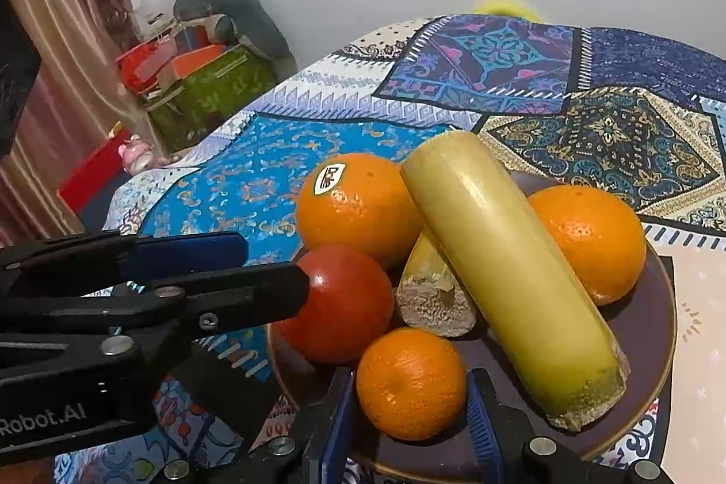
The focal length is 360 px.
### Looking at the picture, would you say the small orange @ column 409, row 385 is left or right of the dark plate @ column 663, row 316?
left

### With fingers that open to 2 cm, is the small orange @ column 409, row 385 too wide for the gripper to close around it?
yep

